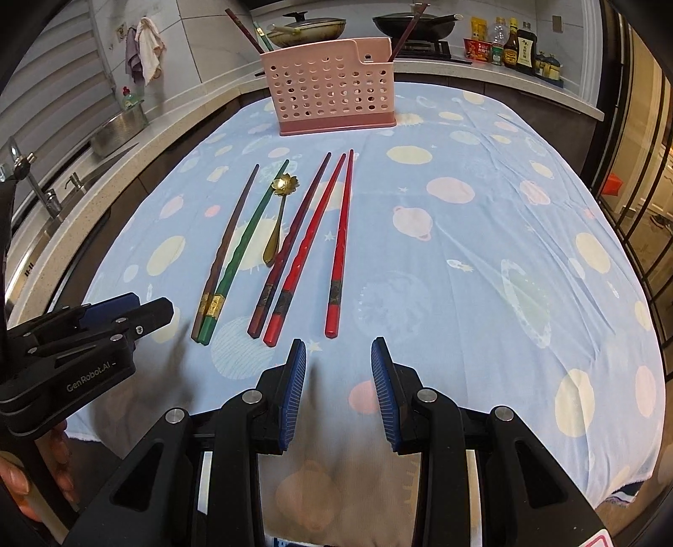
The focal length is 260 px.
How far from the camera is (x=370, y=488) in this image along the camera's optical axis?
10.3cm

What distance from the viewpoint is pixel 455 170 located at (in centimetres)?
25.2

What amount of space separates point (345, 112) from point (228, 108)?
0.564 meters

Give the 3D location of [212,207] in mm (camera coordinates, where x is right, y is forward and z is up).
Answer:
(-145, 268, 87)

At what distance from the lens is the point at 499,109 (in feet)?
1.285

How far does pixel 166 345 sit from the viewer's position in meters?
0.170

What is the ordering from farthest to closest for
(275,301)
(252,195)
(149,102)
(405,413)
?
(149,102)
(252,195)
(275,301)
(405,413)

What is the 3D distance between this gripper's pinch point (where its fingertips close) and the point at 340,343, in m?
0.028

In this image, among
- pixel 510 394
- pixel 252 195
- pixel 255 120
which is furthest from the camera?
pixel 255 120

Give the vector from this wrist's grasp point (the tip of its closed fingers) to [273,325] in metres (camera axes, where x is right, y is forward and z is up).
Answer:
(-0.043, 0.035, 0.009)

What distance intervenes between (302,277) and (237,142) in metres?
0.343

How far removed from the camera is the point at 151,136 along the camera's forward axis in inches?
16.75

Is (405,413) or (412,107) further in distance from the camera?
(412,107)

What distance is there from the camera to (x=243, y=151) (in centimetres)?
35.0

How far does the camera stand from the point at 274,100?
0.319 metres

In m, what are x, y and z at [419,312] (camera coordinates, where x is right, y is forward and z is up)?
(0.052, 0.162, -0.019)

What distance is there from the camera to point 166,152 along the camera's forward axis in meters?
0.454

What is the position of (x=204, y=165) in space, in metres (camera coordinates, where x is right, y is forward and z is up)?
(-0.215, 0.350, 0.189)

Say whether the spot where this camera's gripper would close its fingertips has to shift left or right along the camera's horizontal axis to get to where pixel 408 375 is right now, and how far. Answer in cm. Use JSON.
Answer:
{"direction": "right", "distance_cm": 2.6}

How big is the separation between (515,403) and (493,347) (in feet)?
0.129

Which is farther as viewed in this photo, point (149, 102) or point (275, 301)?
point (149, 102)

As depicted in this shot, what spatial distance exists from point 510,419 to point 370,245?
0.161m

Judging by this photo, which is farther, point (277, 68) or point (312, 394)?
point (277, 68)

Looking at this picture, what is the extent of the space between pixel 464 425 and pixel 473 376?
74 millimetres

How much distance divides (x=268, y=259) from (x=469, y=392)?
172 mm

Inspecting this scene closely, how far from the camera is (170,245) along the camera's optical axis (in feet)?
0.794

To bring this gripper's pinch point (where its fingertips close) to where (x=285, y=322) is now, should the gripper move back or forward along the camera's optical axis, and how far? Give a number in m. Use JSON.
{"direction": "forward", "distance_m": 0.041}
